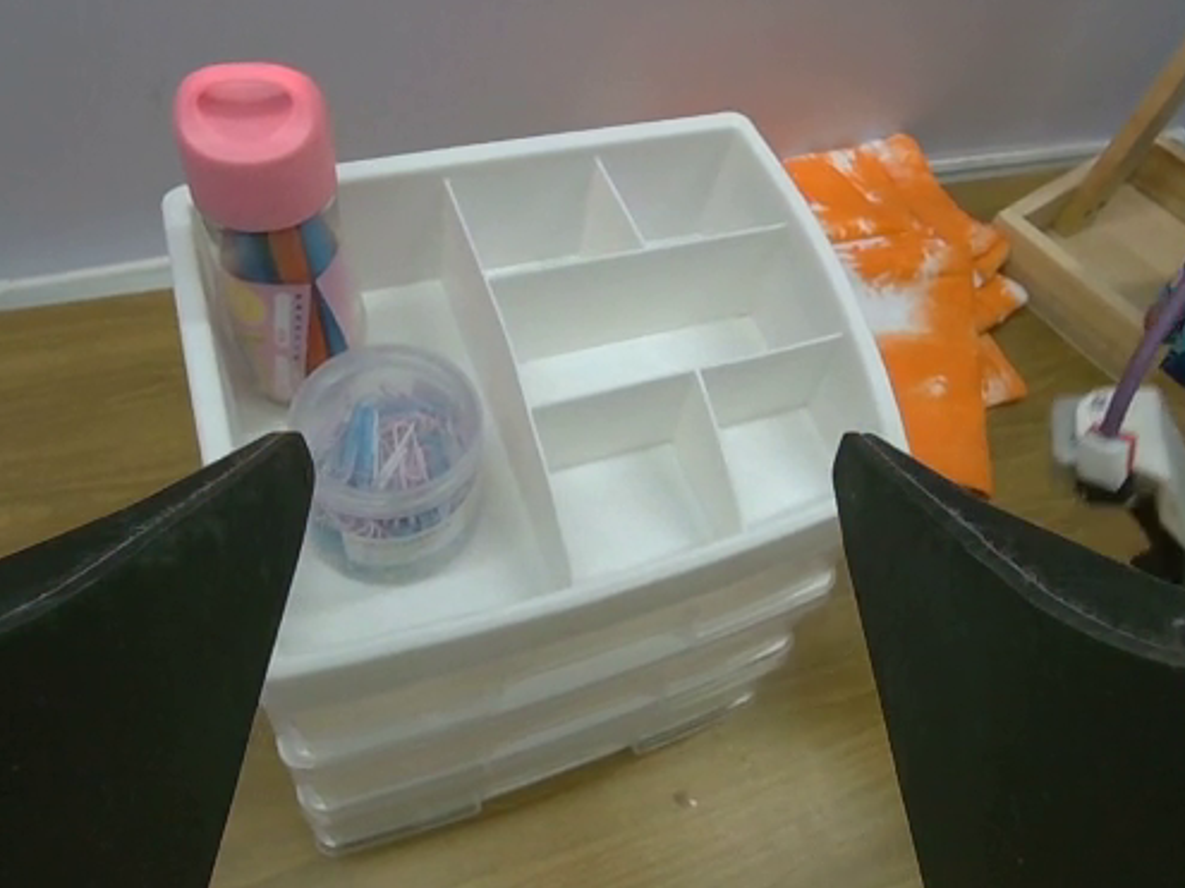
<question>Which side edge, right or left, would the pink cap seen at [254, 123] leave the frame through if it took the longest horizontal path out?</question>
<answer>right</answer>
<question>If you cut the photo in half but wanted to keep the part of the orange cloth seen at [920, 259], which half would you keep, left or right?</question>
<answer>right</answer>
